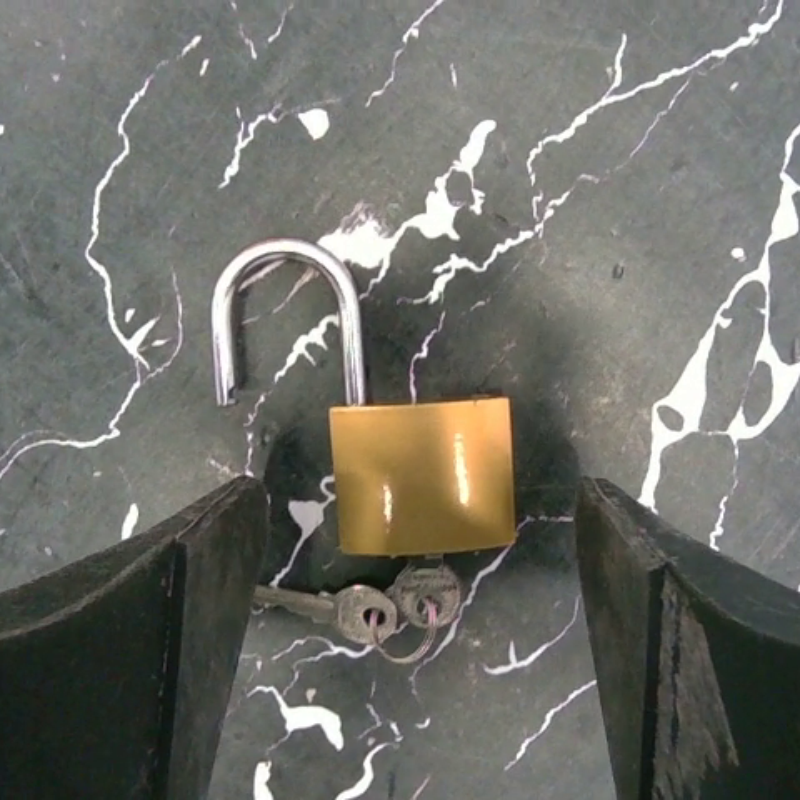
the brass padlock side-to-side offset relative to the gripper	right: 0.1cm
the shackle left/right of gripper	left
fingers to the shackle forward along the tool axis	3.7cm
